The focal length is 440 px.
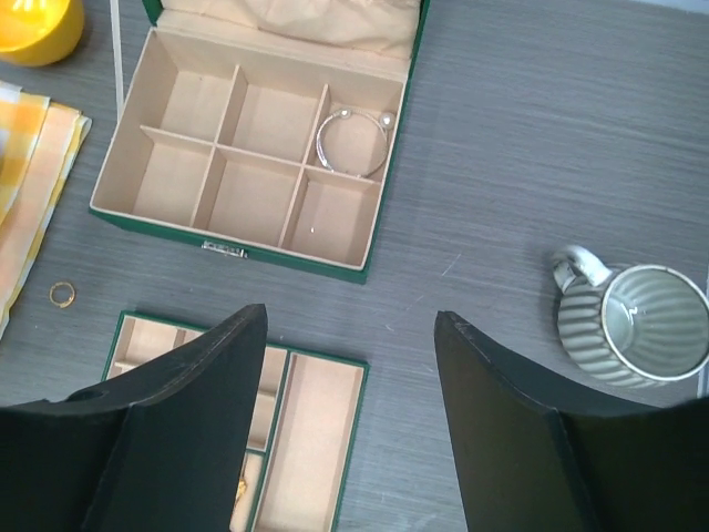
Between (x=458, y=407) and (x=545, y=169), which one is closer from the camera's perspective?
(x=458, y=407)

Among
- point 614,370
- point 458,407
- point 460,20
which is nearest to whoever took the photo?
point 458,407

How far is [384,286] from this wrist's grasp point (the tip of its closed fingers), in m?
0.246

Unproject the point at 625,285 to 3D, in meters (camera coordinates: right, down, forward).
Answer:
(0.218, 0.016, 0.348)

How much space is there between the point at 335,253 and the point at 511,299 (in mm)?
165

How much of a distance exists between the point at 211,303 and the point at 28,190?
202 mm

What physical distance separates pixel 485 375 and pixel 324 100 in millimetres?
346

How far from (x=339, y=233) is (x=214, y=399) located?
1.002 ft

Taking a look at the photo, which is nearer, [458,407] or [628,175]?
[458,407]

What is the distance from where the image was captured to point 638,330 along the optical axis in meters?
0.367

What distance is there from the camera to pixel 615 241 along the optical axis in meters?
0.404

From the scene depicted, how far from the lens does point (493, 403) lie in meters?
0.086

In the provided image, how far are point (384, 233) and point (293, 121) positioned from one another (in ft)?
0.455

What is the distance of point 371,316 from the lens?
389 mm

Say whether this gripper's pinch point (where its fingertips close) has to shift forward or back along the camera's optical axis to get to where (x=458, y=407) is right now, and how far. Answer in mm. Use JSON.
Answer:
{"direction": "back", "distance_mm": 34}

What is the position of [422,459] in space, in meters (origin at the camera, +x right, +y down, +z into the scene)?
(0.057, 0.166, 0.370)

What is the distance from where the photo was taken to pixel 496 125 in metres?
0.421

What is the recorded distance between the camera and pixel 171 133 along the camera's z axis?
0.377 meters

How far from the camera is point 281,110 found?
415 mm

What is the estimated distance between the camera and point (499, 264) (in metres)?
0.399

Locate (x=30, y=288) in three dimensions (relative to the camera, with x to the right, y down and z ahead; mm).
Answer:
(-294, 21, 388)

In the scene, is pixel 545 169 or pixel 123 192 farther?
pixel 545 169

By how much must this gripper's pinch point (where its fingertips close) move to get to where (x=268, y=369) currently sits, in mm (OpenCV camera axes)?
(-73, 72, 225)

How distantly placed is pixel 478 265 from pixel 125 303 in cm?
32.1

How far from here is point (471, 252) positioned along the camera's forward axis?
15.75 inches

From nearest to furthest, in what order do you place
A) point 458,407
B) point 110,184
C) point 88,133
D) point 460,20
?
point 458,407
point 110,184
point 88,133
point 460,20

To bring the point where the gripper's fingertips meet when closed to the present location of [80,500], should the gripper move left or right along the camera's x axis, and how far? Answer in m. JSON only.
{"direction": "left", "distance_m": 0.033}
